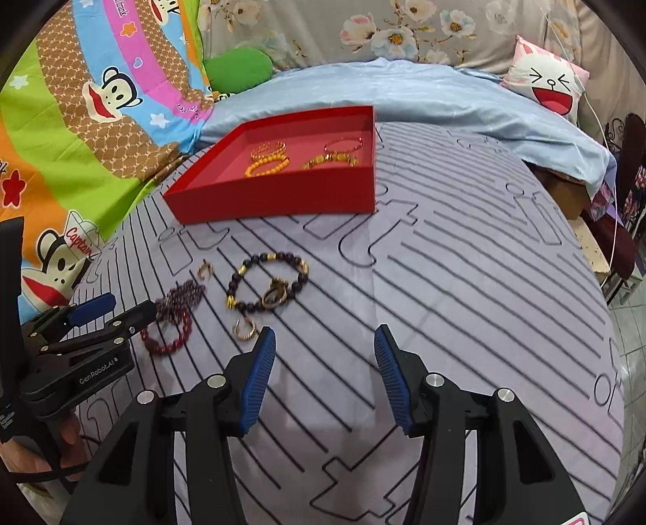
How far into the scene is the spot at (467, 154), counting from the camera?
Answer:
~11.4 inches.
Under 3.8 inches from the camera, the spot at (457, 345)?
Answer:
No.
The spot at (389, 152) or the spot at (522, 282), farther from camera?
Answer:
The spot at (389, 152).
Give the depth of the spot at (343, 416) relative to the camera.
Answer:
~4.9 inches.
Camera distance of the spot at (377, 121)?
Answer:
~17.8 inches.
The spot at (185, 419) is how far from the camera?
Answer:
~2.4 inches.
